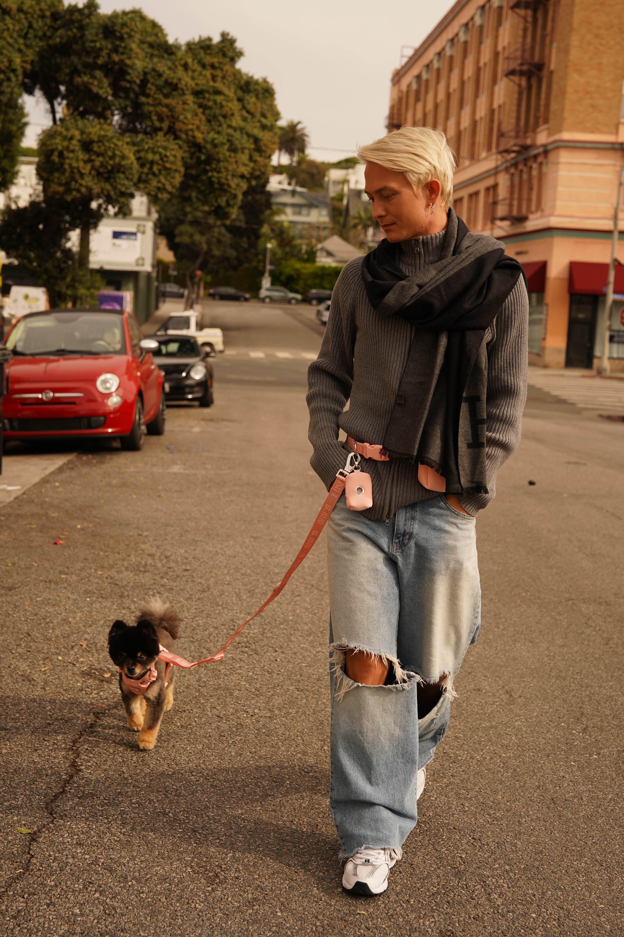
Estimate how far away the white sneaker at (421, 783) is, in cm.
332.8
